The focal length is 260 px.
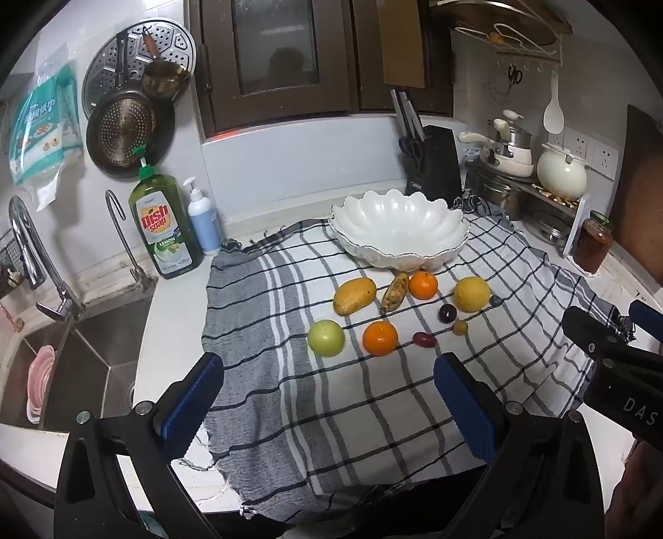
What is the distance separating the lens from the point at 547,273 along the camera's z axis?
393 millimetres

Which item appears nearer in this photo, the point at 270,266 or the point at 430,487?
the point at 430,487

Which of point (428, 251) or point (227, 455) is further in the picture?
point (428, 251)

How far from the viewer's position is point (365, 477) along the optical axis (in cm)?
20.5

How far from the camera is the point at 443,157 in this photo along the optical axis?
54.2 centimetres

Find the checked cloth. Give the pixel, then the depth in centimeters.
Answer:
(315,415), 26.5 centimeters

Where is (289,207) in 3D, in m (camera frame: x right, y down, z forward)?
(-0.099, -0.186, 0.615)

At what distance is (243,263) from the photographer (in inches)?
20.16

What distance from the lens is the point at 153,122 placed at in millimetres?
349

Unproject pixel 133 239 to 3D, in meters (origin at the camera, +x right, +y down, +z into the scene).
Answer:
(-0.498, -0.109, 0.504)

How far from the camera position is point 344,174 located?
626 millimetres

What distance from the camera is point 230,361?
0.327 m

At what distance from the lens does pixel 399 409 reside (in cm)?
26.2

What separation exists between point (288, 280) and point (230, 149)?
331 millimetres

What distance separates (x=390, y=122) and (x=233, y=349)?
2.094 feet

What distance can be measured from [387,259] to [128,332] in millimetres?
532

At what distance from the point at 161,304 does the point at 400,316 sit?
0.454 m

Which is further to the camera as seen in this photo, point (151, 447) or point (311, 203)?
point (311, 203)
